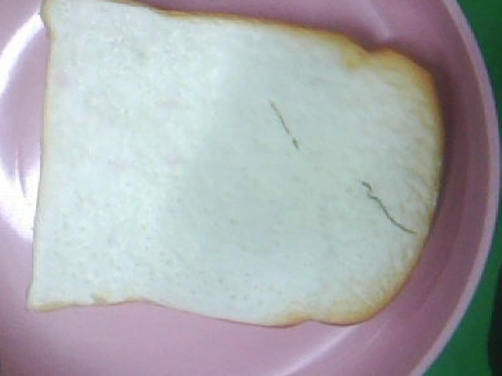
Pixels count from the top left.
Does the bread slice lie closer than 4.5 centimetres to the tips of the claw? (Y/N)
N
